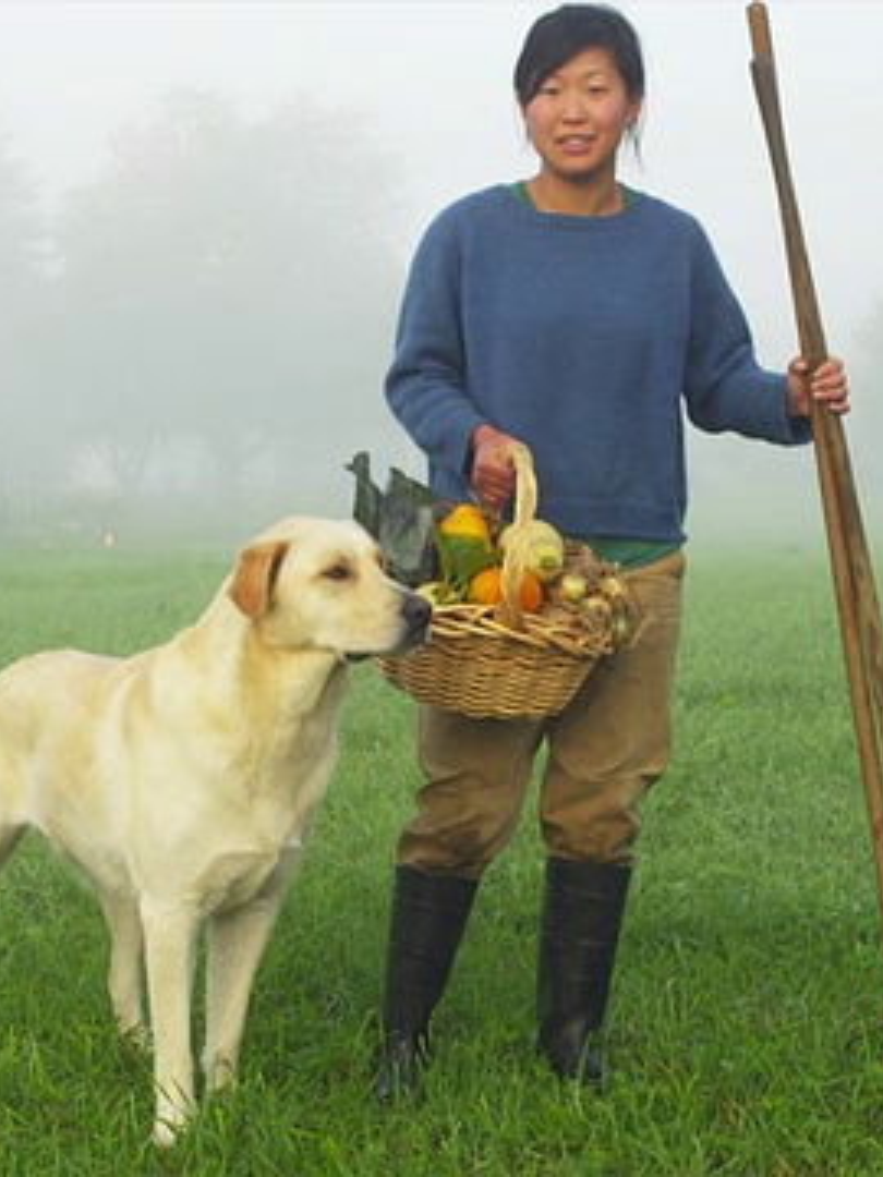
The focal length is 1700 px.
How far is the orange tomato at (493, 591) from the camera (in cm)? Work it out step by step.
Edges: (469, 583), (545, 595)
Actual size ≈ 16.9 cm
Size in pixels = √((545 - 469)² + (595 - 583)²) = 77 px
Distance = focal length × actual size / size in pixels = 1700 × 16.9 / 77 = 373.1 cm
